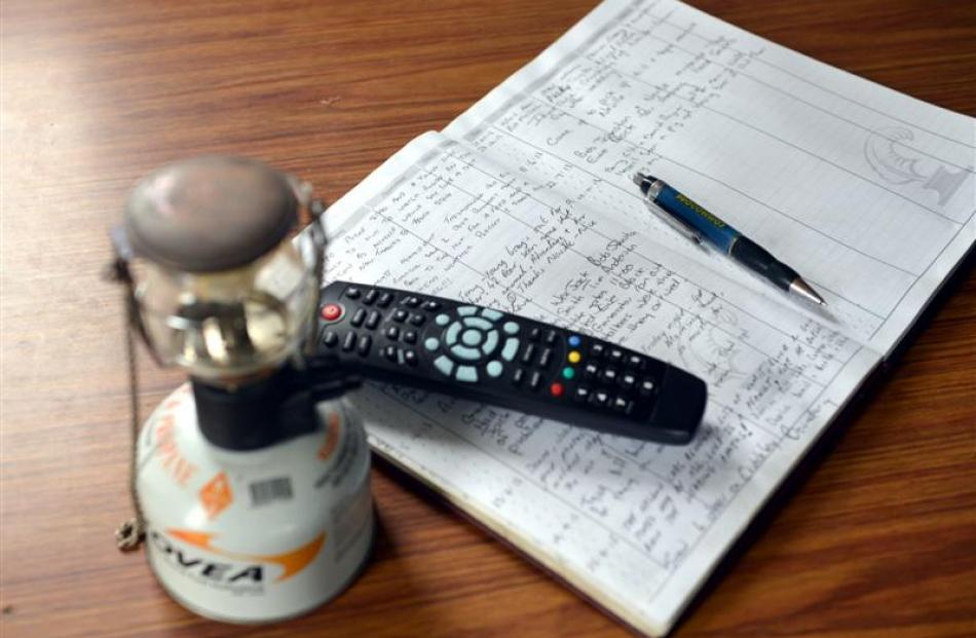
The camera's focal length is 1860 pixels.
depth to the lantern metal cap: 68.1 centimetres
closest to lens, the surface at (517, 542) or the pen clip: the surface at (517, 542)
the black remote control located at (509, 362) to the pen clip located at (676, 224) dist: 16.4 centimetres
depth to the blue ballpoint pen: 92.3 centimetres
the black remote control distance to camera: 82.2 centimetres
